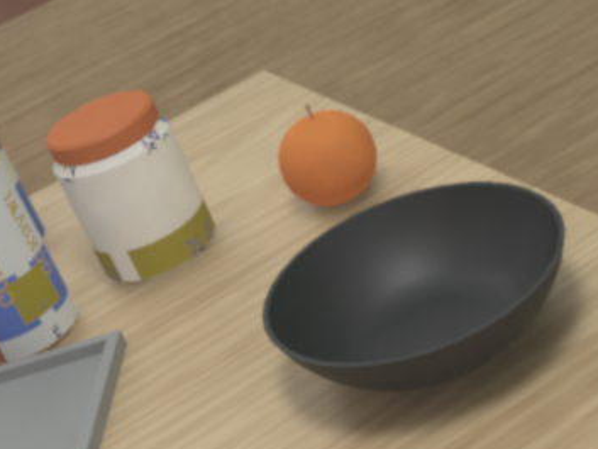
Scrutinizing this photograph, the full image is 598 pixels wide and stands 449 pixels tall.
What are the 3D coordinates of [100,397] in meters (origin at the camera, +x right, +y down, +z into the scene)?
(-0.109, 0.095, 0.733)

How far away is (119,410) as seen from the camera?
73.6 centimetres

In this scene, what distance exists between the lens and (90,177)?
2.679 ft

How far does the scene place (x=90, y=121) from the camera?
0.839 m

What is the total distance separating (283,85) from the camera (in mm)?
1073

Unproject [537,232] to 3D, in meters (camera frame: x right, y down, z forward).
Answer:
(0.123, 0.004, 0.676)

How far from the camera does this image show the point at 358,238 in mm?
730

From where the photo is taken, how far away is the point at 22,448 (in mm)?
733

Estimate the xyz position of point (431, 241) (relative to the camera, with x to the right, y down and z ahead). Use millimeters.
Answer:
(73, 9, 726)

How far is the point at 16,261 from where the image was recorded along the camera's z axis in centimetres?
79.8

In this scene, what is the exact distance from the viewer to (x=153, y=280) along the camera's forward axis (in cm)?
85.6

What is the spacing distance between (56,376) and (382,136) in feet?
0.934

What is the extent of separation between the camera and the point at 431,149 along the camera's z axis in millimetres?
875
